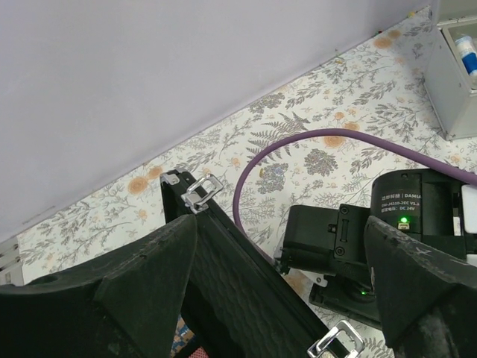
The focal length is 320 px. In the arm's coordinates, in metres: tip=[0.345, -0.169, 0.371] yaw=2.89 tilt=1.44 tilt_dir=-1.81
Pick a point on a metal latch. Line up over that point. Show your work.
Metal latch: pixel (196, 203)
Spot straight below the gripper: (314, 331)
Gap right in the picture ≈ -0.096 m
Gap up in the picture ≈ 0.084 m
Picture right, in the arm's axes = (cos(yaw), sin(yaw)) = (cos(2.89), sin(2.89)) = (-0.969, 0.249)
Picture up, in the arm's axes = (-sin(yaw), cos(yaw)) = (-0.249, -0.969)
Move = gap right * picture right + gap up * picture up = -0.096 * (-0.969, 0.249) + 0.084 * (-0.249, -0.969) = (0.072, -0.105) m
Target = tip + move = (0.345, -0.169) + (0.072, -0.105) = (0.417, -0.274) m
Length of the move = sqrt(0.072^2 + (-0.105)^2) = 0.127 m
Lined up already (within 0.02 m)? 0.127 >= 0.02, so no
